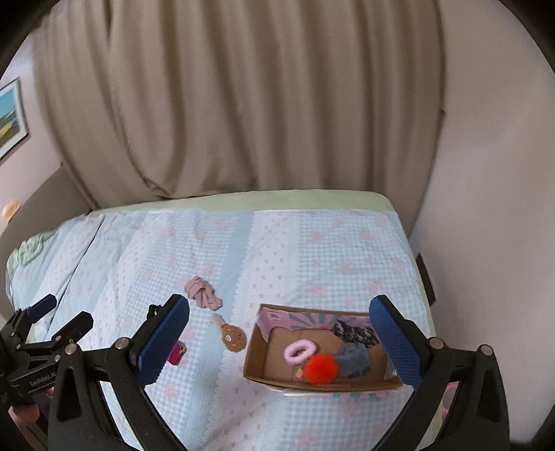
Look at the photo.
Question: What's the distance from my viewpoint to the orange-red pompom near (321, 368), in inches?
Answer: 14.6 inches

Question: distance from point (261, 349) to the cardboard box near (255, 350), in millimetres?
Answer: 32 millimetres

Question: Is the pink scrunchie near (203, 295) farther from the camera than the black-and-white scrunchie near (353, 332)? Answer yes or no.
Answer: yes

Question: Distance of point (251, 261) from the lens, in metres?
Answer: 0.664 metres

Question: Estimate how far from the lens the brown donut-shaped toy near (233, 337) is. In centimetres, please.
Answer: 47.1 centimetres

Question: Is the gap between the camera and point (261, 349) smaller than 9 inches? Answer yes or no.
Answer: no

